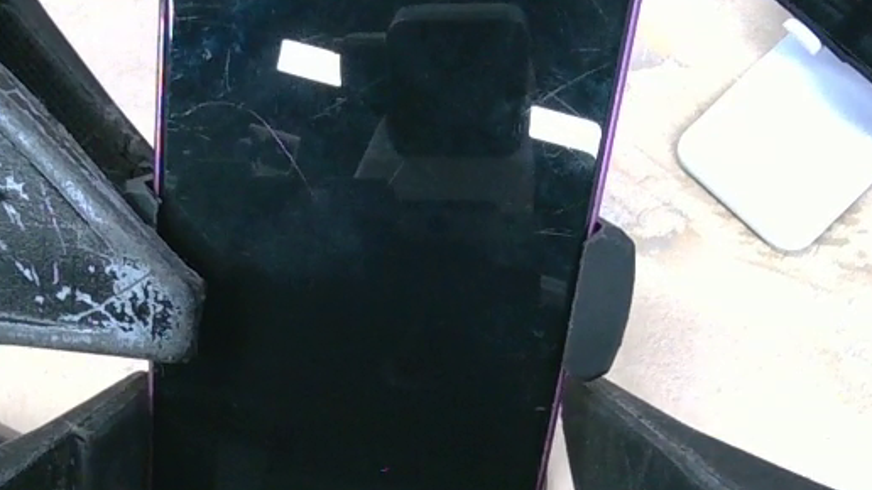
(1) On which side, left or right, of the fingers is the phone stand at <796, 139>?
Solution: right
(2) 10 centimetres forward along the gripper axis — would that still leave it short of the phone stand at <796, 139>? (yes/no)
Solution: Yes
